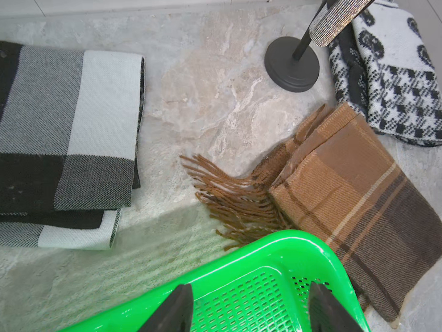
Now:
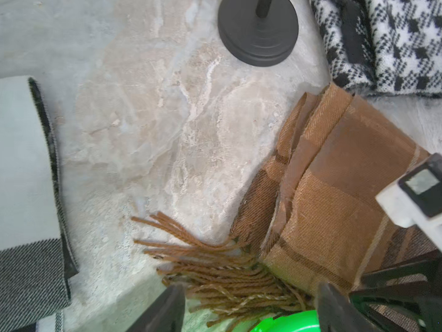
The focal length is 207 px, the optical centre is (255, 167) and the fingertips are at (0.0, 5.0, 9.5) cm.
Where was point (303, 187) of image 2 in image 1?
[309, 160]
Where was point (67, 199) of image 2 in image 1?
[142, 139]
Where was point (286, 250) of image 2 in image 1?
[288, 189]
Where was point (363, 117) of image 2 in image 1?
[361, 129]
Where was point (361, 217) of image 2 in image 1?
[345, 192]
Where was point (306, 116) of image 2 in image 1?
[321, 119]
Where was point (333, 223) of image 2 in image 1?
[325, 189]
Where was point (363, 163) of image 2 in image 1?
[353, 159]
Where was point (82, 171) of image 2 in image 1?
[156, 124]
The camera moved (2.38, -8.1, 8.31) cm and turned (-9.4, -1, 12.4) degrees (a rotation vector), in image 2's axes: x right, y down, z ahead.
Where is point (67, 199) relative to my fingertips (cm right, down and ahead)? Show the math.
Same point in image 1: (142, 139)
Lens distortion: small
Corrected for the turn = (142, 139) rotated by (9.4, 1, -12.4) degrees = (137, 129)
Parallax in x = 137 - 67 = 70 px
Pixels from centre = 137 - 255 = -118 px
Depth = (focal length * move right - pixels from centre * move ahead) / parallax = (207 * 2.38 - (-118) * 8.31) / 70 = (492.66 - (-980.58)) / 70 = 1473.24 / 70 = 21.0 cm
Right of the camera: about -19.1 cm
Down from the camera: about 3.0 cm
From the fingertips = (right, down, depth) - fingertips = (-19.1, 3.0, 21.0) - (0.0, 5.0, 9.5) = (-19.1, -2.0, 11.5) cm
Between the fingers? no
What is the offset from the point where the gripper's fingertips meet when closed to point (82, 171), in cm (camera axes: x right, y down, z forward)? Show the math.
Same point in image 1: (156, 124)
Lens distortion: small
Corrected for the turn = (156, 124) rotated by (9.4, 1, -12.4) degrees = (146, 111)
Parallax in x = 146 - 82 = 64 px
Pixels from centre = 146 - 255 = -109 px
Depth = (focal length * move right - pixels from centre * move ahead) / parallax = (207 * 2.38 - (-109) * 8.31) / 64 = (492.66 - (-905.79)) / 64 = 1398.45 / 64 = 21.9 cm
Right of the camera = (x - centre x) * depth / focal length = (82 - 255) * 21.9 / 207 = -18.3 cm
Down from the camera = (y - centre y) * depth / focal length = (171 - 167) * 21.9 / 207 = 0.4 cm
From the fingertips = (right, down, depth) - fingertips = (-18.3, 0.4, 21.9) - (0.0, 5.0, 9.5) = (-18.3, -4.6, 12.4) cm
Between the fingers? no
